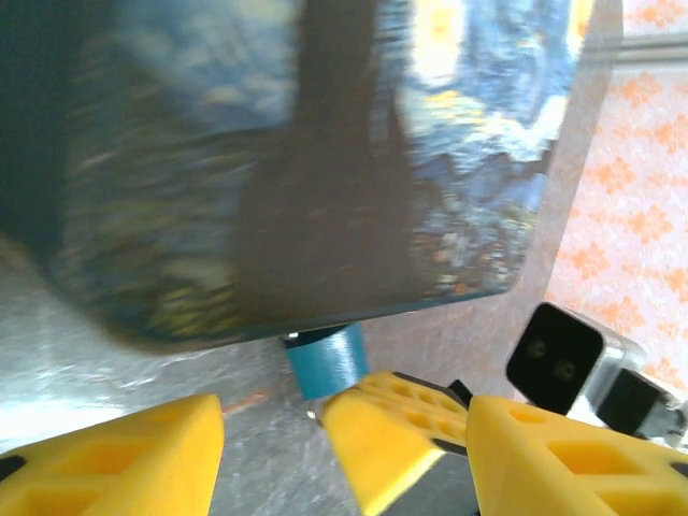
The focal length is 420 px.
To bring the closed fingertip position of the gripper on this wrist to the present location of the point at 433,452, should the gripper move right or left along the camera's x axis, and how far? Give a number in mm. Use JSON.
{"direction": "right", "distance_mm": 30}

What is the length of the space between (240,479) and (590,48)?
56.3cm

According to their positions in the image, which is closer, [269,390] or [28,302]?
[28,302]

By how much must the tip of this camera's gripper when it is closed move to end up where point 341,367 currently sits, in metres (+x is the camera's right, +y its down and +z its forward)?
(0.000, 0.000, 0.043)

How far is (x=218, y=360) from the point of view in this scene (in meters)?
0.158

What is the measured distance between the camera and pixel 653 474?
60 millimetres

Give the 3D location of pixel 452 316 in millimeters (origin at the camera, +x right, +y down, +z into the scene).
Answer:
(90, 46, 337)

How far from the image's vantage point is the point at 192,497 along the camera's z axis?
7.8 cm

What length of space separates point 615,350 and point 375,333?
121 mm

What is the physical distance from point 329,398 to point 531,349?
100 millimetres

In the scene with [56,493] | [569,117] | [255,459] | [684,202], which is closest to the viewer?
[56,493]

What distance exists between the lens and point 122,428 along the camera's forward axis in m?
0.074

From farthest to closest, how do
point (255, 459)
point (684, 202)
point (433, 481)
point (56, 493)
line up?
point (684, 202)
point (255, 459)
point (433, 481)
point (56, 493)

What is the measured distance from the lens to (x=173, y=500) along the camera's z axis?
0.228 feet

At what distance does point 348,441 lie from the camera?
14.4 centimetres

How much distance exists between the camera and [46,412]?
11.4cm

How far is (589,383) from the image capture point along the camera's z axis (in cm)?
16.5

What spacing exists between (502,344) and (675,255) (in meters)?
0.333

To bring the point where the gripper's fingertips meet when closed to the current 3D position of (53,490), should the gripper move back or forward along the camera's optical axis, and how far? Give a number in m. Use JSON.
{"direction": "back", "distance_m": 0.035}

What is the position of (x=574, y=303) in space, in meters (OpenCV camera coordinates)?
(0.370, 0.070, 0.659)

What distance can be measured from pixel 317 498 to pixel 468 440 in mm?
179

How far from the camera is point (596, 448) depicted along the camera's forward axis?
7.0cm

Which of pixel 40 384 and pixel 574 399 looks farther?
pixel 574 399

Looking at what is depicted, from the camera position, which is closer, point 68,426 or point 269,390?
point 68,426

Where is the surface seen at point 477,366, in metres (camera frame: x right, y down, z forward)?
(0.140, 0.108, 0.424)

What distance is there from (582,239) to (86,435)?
2.433ft

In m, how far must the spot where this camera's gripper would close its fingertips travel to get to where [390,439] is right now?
0.055
